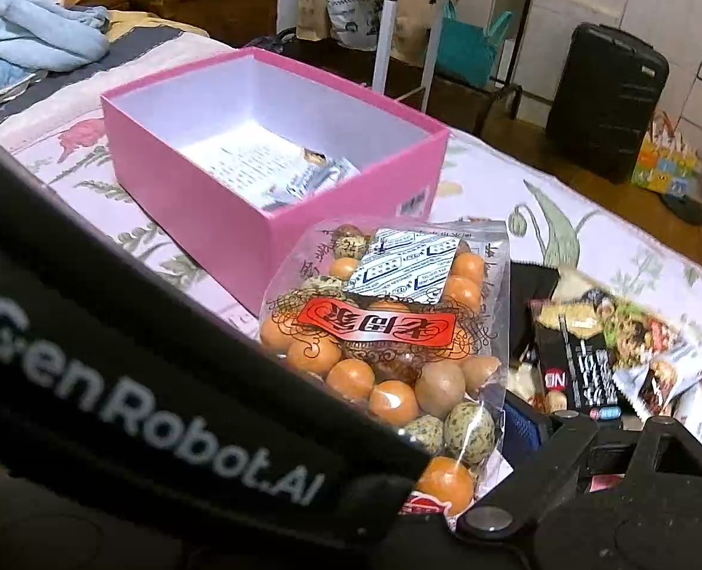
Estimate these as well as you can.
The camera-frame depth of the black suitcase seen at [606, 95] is 125.2 cm.
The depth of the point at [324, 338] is 14.7 cm.
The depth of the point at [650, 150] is 135.4 cm.
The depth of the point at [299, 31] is 173.5 cm.
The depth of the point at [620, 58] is 113.5 cm.
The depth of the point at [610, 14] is 66.3 cm.
